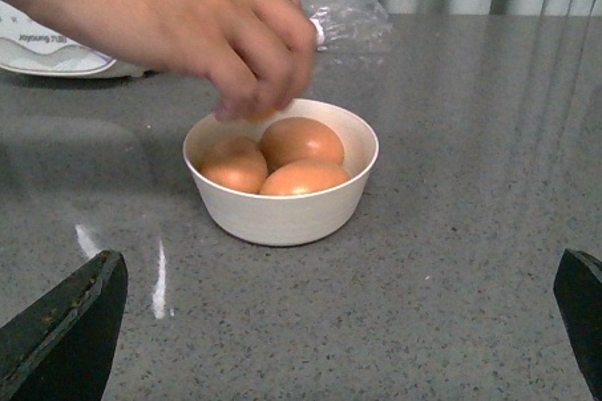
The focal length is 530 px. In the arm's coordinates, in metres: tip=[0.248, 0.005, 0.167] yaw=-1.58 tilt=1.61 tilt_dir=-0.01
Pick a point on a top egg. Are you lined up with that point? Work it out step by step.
Top egg: pixel (291, 140)
Where the gripper would land, going straight down: below the picture
Offset right in the picture ≈ -0.009 m
Offset up in the picture ≈ 0.229 m
Picture right, in the arm's axes = (cos(yaw), sin(yaw)) = (cos(-1.58), sin(-1.58)) = (-0.009, -1.000)
Picture up, in the arm's axes = (-sin(yaw), cos(yaw)) = (1.000, -0.009)
Move = offset right · picture right + offset up · picture up = -0.009 · (-0.009, -1.000) + 0.229 · (1.000, -0.009) = (0.229, 0.007) m
Goal = tip + move = (0.248, 0.005) + (0.229, 0.007) = (0.477, 0.012) m
Distance to move = √(0.229² + 0.007²) = 0.229 m
Lined up (within 0.02 m)? 0.229 ≥ 0.02, so no
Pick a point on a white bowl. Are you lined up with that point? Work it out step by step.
White bowl: pixel (279, 221)
Where the gripper would land, going straight down: below the picture
Offset right in the picture ≈ -0.016 m
Offset up in the picture ≈ 0.159 m
Picture right, in the arm's axes = (cos(yaw), sin(yaw)) = (cos(-1.58), sin(-1.58)) = (-0.009, -1.000)
Picture up, in the arm's axes = (-sin(yaw), cos(yaw)) = (1.000, -0.009)
Move = offset right · picture right + offset up · picture up = -0.016 · (-0.009, -1.000) + 0.159 · (1.000, -0.009) = (0.159, 0.015) m
Goal = tip + move = (0.248, 0.005) + (0.159, 0.015) = (0.407, 0.020) m
Distance to move = √(0.159² + 0.015²) = 0.160 m
Lined up (within 0.02 m)? 0.160 ≥ 0.02, so no
